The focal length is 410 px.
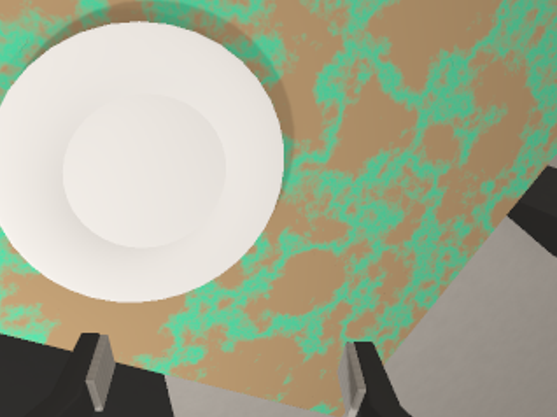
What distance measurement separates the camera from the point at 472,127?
1.428 ft

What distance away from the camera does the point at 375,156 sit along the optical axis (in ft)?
1.310

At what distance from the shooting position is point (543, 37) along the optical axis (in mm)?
426

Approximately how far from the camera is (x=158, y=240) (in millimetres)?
333

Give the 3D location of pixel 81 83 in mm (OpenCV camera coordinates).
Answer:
(-130, -83, 256)

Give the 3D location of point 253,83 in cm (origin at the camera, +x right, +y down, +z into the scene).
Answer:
(-2.0, -9.3, 30.3)

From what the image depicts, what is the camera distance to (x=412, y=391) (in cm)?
187.8

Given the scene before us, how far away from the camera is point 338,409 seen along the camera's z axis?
0.545 m

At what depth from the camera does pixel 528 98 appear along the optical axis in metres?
0.452

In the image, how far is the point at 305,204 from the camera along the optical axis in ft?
1.271

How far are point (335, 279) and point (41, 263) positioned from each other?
0.286 metres

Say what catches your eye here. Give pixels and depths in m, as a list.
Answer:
- plate (135,162): 0.299 m
